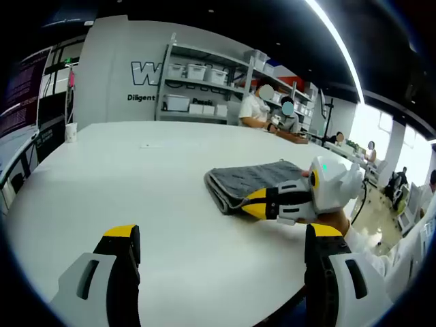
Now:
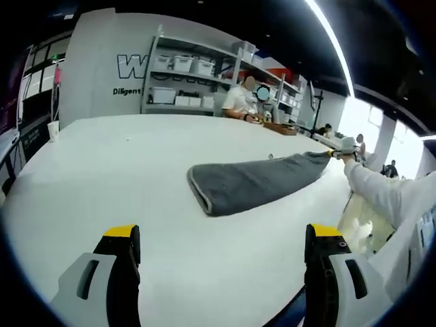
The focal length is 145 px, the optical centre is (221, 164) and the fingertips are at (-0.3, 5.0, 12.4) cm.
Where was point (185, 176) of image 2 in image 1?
[202, 179]
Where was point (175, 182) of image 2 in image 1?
[190, 185]
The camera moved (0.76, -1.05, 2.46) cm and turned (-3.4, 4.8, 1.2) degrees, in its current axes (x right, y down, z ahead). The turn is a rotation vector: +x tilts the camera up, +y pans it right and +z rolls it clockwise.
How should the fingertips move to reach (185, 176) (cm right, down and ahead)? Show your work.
In image 1: (202, 179)
Lens distortion: small
With the camera's turn undone = (202, 179) rotated by (3.4, -4.8, -1.2) degrees = (190, 171)
Parallax in x = 190 - 185 = 5 px, too small to triangulate
Estimated depth ≈ 33.5 cm
Right of the camera ≈ -8.4 cm
Down from the camera ≈ 2.9 cm
Offset = (right, down, depth) - fingertips = (-8.4, 2.9, 33.5) - (-0.3, 5.0, 12.4) = (-8.1, -2.1, 21.1) cm
Between the fingers? no
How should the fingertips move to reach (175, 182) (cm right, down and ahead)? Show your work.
In image 1: (190, 185)
Lens distortion: small
With the camera's turn undone = (190, 185) rotated by (3.4, -4.8, -1.2) degrees = (178, 177)
Parallax in y = 177 - 182 = -5 px, too small to triangulate
Estimated depth ≈ 30.6 cm
Right of the camera ≈ -10.0 cm
Down from the camera ≈ 4.0 cm
Offset = (right, down, depth) - fingertips = (-10.0, 4.0, 30.6) - (-0.3, 5.0, 12.4) = (-9.7, -1.0, 18.2) cm
Between the fingers? no
